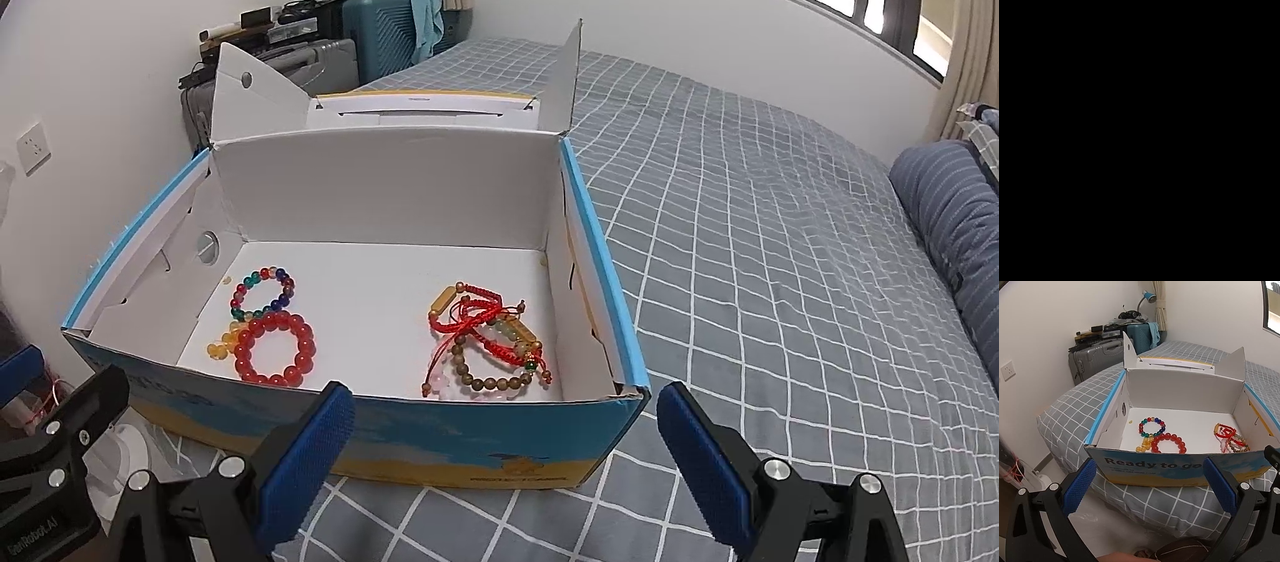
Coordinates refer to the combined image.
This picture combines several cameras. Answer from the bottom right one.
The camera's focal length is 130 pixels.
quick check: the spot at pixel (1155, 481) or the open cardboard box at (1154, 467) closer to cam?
open cardboard box at (1154, 467)
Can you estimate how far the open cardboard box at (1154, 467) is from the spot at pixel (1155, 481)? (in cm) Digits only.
5.7
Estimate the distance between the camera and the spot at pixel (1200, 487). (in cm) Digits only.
20.7
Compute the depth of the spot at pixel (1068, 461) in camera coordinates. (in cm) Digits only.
31.2
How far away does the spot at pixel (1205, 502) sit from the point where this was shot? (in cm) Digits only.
18.5
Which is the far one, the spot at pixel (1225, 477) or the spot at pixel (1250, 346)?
spot at pixel (1250, 346)
